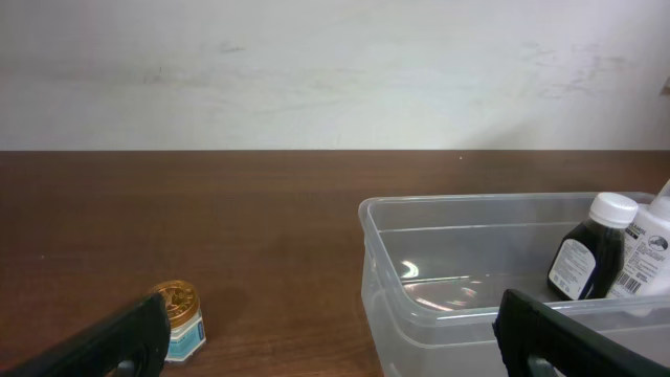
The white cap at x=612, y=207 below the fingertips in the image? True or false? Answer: False.
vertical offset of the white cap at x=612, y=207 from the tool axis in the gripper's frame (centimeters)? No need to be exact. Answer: It's 7 centimeters down.
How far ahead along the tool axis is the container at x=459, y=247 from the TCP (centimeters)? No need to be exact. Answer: Roughly 20 centimeters.
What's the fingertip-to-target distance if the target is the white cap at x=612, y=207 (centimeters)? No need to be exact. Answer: It's 31 centimeters.
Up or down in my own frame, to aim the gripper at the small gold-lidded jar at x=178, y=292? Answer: Move the gripper down.
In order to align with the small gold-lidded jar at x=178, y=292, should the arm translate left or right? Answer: The small gold-lidded jar at x=178, y=292? left.
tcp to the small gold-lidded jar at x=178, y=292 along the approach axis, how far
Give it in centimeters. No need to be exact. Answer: 12 centimeters more.
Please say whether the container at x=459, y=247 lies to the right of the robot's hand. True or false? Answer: True
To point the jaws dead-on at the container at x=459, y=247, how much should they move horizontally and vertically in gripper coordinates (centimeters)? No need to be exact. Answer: It's 12 centimeters right and 13 centimeters down.
